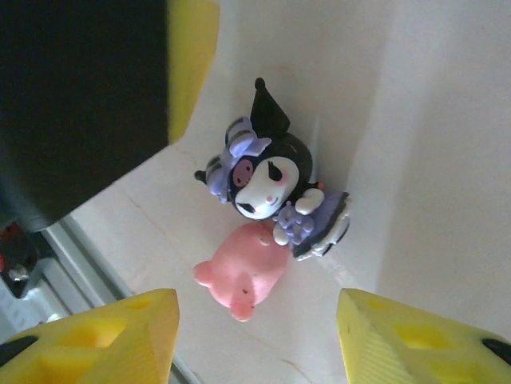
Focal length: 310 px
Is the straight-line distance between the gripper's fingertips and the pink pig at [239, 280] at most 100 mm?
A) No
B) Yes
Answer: B
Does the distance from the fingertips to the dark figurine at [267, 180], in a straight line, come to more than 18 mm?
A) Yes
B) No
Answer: A
